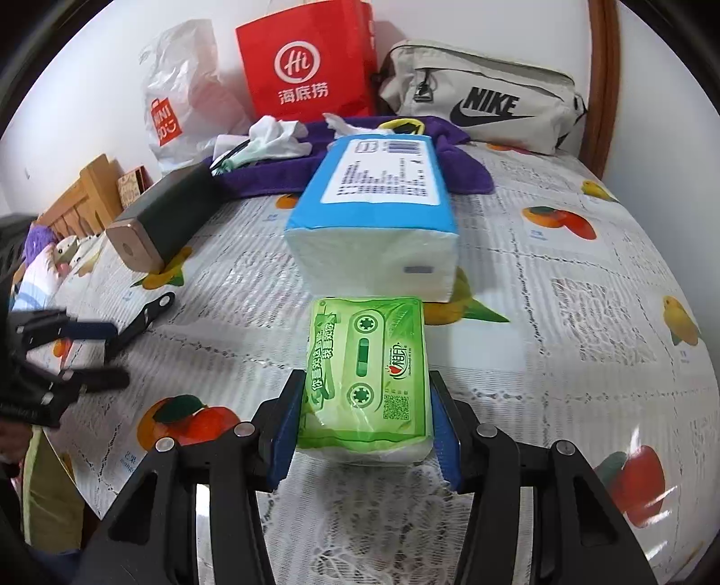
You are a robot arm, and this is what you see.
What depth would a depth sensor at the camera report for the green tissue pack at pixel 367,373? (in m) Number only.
0.105

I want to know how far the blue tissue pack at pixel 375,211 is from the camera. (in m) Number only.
0.134

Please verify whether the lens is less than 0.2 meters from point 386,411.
Yep.

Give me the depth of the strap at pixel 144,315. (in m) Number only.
0.175

